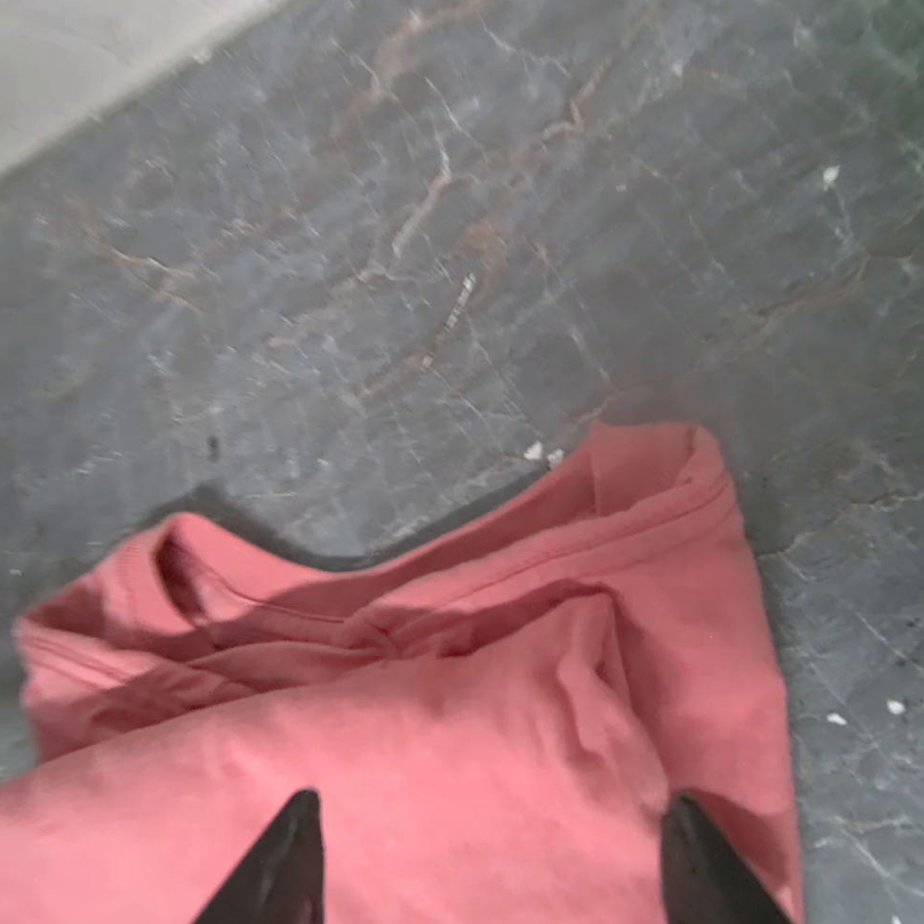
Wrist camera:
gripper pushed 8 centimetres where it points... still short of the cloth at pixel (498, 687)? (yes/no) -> no
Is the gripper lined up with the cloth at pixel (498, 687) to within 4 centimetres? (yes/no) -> yes
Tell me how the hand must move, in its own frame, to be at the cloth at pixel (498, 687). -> 0.2 centimetres right, 2.5 centimetres down and 5.0 centimetres forward
